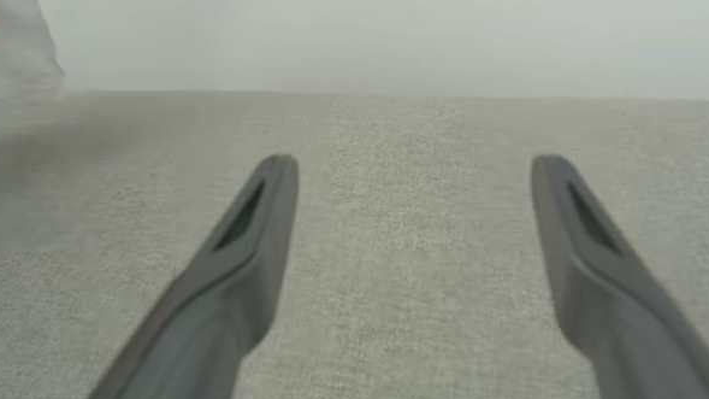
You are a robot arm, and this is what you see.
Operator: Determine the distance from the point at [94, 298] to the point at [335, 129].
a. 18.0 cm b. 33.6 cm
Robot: a.
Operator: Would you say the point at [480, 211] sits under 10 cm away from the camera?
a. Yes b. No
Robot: b.
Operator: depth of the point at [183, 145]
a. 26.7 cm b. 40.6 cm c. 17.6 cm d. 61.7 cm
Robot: b.
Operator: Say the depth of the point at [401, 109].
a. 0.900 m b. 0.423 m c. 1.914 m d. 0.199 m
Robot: b.
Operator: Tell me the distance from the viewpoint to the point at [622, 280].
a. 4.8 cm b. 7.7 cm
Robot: b.
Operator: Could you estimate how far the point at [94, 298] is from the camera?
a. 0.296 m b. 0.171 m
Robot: a.
